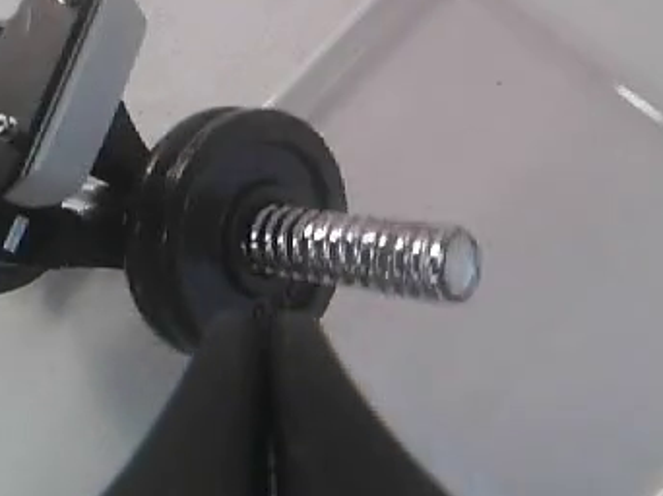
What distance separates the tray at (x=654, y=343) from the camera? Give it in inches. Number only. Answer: 16.8
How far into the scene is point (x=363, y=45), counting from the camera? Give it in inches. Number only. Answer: 19.1
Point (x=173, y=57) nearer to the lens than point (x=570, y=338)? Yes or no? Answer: No
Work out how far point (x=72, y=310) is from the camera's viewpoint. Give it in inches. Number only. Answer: 19.4
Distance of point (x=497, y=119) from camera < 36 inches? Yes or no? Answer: Yes
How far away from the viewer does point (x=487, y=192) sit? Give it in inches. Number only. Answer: 17.8
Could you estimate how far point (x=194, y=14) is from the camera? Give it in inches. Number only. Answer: 20.4
